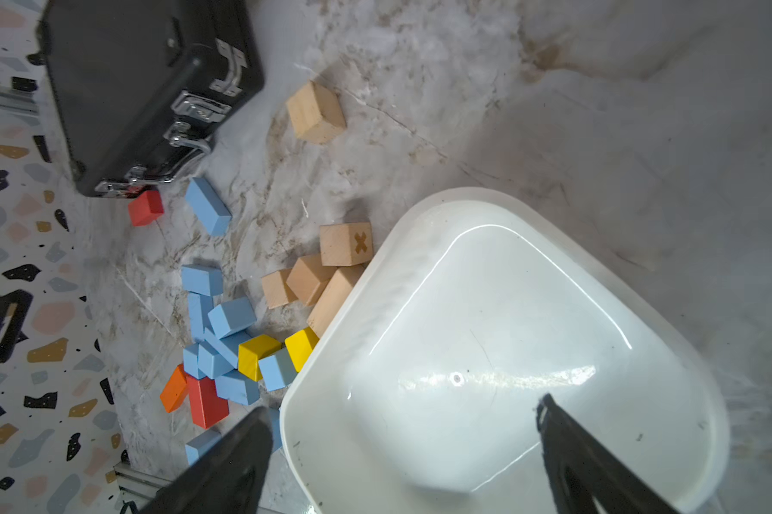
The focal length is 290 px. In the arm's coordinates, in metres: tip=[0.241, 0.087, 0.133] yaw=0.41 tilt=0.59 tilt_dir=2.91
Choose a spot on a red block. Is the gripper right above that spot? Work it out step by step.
Red block: at (210, 407)
Spot straight below the gripper: (492, 316)
Offset right in the image ≈ -0.332 m
Offset up in the image ≈ -0.156 m
Image right, in the arm's axes = (cos(yaw), sin(yaw)) = (cos(0.41), sin(0.41)) = (0.917, 0.399)
Image up, in the arm's axes = (-sin(yaw), cos(yaw)) = (-0.399, 0.917)
Move = offset right · image right + offset up · image up = -0.332 · (0.917, 0.399) + (-0.156) · (-0.399, 0.917) = (-0.242, -0.276) m
Target = tip + move = (0.241, 0.087) + (-0.242, -0.276) = (-0.001, -0.189) m
Distance to move = √((-0.242)² + (-0.276)²) = 0.367 m
Lined up (within 0.02 m)? 0.367 ≥ 0.02, so no
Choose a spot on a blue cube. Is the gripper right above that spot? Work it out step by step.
Blue cube: at (237, 388)
Spot straight below the gripper: (492, 316)
Offset right in the image ≈ -0.284 m
Offset up in the image ≈ -0.121 m
Image right, in the arm's axes = (cos(yaw), sin(yaw)) = (cos(0.41), sin(0.41)) = (0.917, 0.399)
Image up, in the arm's axes = (-sin(yaw), cos(yaw)) = (-0.399, 0.917)
Move = offset right · image right + offset up · image up = -0.284 · (0.917, 0.399) + (-0.121) · (-0.399, 0.917) = (-0.212, -0.224) m
Target = tip + move = (0.241, 0.087) + (-0.212, -0.224) = (0.029, -0.137) m
Distance to move = √((-0.212)² + (-0.224)²) = 0.308 m
Lined up (within 0.02 m)? 0.308 ≥ 0.02, so no
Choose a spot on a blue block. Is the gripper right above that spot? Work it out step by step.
Blue block: at (210, 210)
Spot straight below the gripper: (492, 316)
Offset right in the image ≈ -0.300 m
Offset up in the image ≈ 0.069 m
Image right, in the arm's axes = (cos(yaw), sin(yaw)) = (cos(0.41), sin(0.41)) = (0.917, 0.399)
Image up, in the arm's axes = (-sin(yaw), cos(yaw)) = (-0.399, 0.917)
Move = offset right · image right + offset up · image up = -0.300 · (0.917, 0.399) + 0.069 · (-0.399, 0.917) = (-0.303, -0.056) m
Target = tip + move = (0.241, 0.087) + (-0.303, -0.056) = (-0.062, 0.031) m
Distance to move = √((-0.303)² + (-0.056)²) = 0.308 m
Lined up (within 0.02 m)? 0.308 ≥ 0.02, so no
